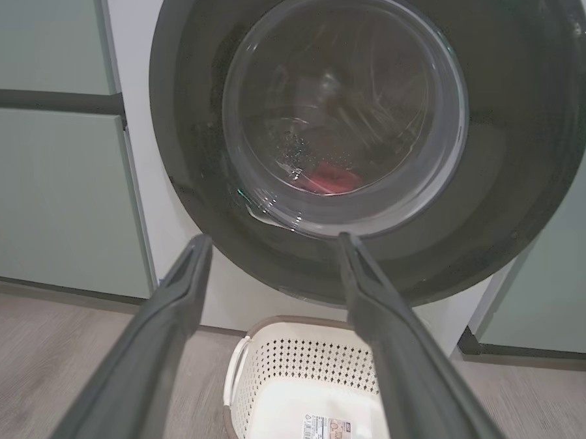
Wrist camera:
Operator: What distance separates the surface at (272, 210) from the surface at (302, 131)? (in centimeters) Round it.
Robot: 13 centimeters
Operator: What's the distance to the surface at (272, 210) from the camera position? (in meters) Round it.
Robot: 0.51 meters
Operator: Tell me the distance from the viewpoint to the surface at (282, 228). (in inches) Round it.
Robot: 20 inches
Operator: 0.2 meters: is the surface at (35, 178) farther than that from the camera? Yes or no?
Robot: Yes
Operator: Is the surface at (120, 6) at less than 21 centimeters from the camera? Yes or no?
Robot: No
